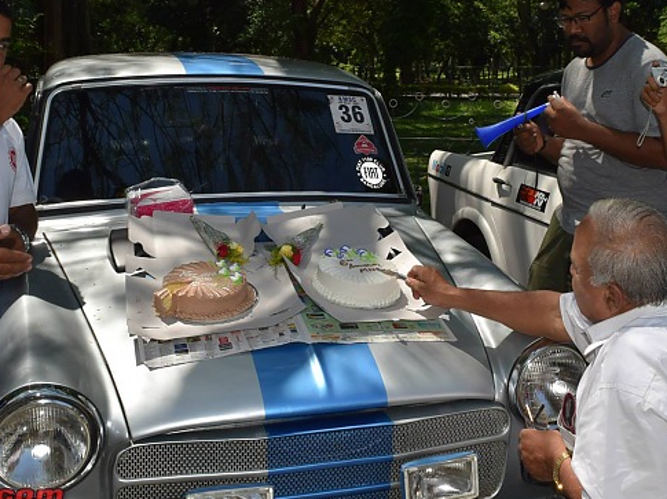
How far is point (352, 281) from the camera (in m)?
3.219
